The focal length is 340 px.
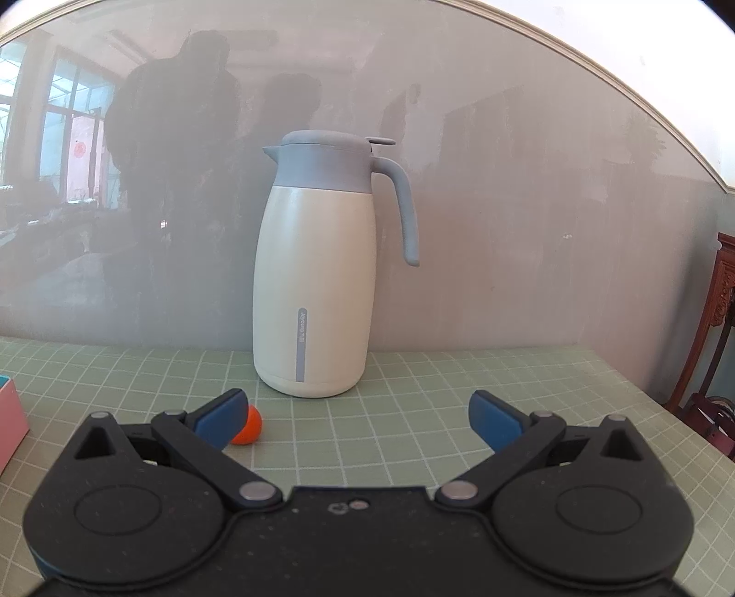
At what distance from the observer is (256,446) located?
26.6 cm

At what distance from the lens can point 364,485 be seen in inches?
9.55

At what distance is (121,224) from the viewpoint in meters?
0.356

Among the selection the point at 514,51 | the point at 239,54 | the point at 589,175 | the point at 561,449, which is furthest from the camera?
the point at 589,175

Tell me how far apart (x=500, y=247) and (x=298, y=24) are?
42.0cm

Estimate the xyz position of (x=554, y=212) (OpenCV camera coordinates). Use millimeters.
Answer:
(309, -161, 467)

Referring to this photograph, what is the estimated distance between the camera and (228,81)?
326 millimetres

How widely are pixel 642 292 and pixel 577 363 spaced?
1.057 ft

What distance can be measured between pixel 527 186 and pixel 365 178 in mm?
288

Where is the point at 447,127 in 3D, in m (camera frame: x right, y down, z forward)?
(0.115, -0.245, 0.396)

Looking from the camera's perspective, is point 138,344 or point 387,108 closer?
point 387,108

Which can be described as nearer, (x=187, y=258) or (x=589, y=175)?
(x=187, y=258)

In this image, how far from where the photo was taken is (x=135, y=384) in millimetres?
309

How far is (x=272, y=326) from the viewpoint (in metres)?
0.320

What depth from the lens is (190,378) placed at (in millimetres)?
342

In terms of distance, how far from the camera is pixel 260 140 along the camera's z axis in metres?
0.363

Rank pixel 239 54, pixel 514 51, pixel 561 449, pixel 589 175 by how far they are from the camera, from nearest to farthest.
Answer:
pixel 561 449 → pixel 239 54 → pixel 514 51 → pixel 589 175

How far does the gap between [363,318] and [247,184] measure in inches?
8.54

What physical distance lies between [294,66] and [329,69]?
0.143ft

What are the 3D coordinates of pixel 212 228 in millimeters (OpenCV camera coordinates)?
(-184, -105, 387)

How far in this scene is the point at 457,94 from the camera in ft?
1.250

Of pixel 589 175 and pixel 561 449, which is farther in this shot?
pixel 589 175

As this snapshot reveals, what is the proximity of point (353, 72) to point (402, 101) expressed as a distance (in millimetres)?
73
